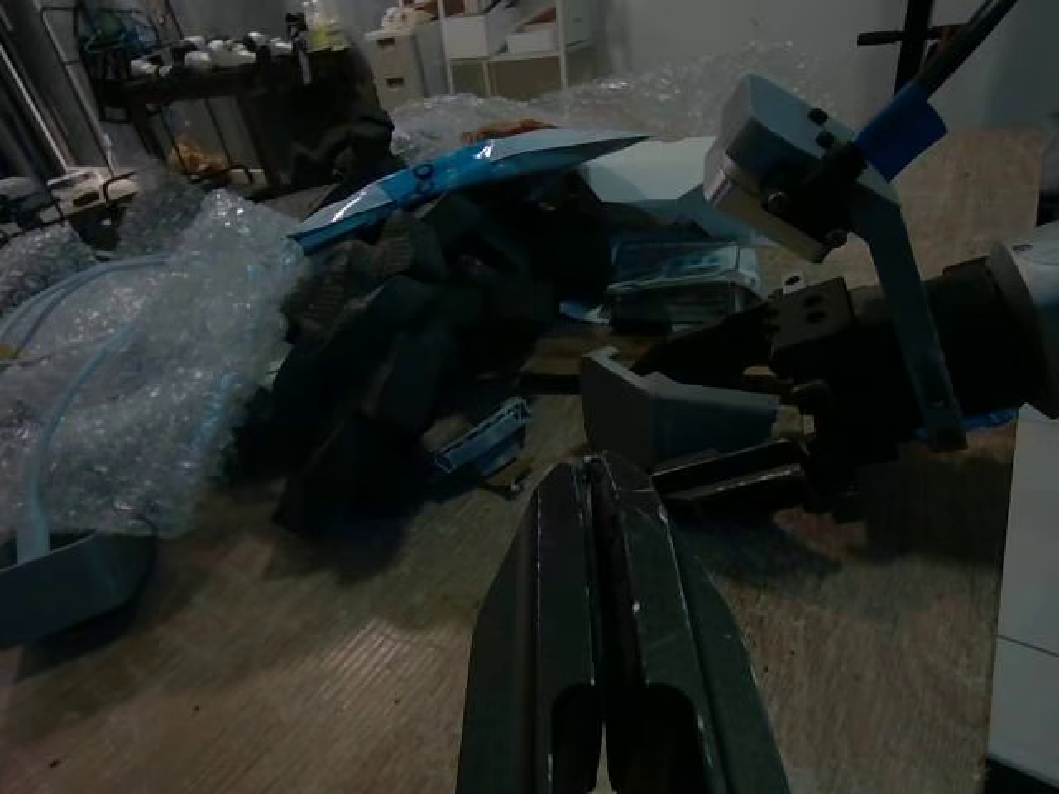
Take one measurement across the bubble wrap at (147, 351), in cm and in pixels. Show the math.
True span ≈ 14.3 cm
Edges: (51, 529), (232, 195)
Span in the image = sqrt((232 - 51)^2 + (529 - 195)^2) = 380 px
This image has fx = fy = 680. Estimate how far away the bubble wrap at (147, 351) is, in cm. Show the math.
Depth = focal length * true span / span in the image = 680 * 14.3 / 380 = 25.6 cm
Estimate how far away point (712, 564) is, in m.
0.21
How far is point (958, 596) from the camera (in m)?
0.19
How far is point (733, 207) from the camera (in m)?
0.20
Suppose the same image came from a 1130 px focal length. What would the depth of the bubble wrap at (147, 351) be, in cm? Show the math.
Depth = focal length * true span / span in the image = 1130 * 14.3 / 380 = 42.5 cm
